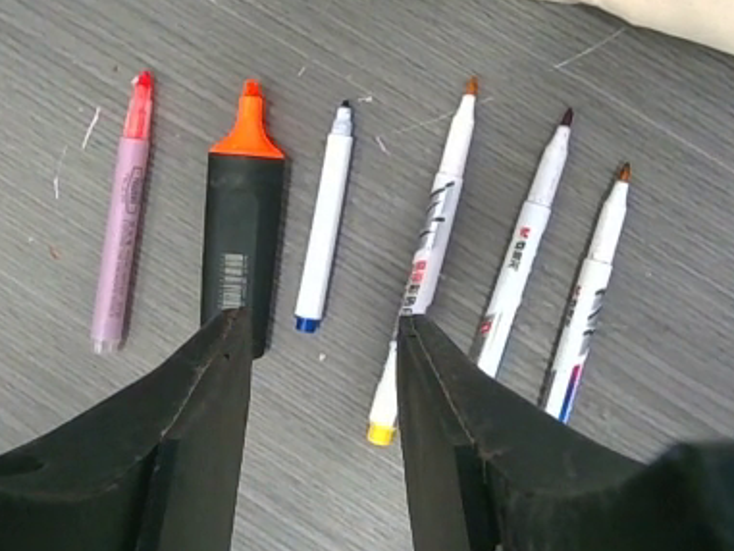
I'd like the distance from the camera to the surface at (727, 27). Give it in centimeters. Format: JSON

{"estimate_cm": 23.8}

Tell me how far it is between the surface at (130, 237) and the surface at (698, 214). Give it in centimeters. Format: JSON

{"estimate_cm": 20.6}

Could you tell me how far apart the surface at (128, 110) and the surface at (546, 52) really are in centimeters? Format: JSON

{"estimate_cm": 15.5}

So how far is the surface at (305, 239) from the surface at (576, 183) in centimeters? Format: JSON

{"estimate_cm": 10.0}

How far off is the surface at (305, 239) from whoever took this picture in centimeters? Format: JSON

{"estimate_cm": 28.0}

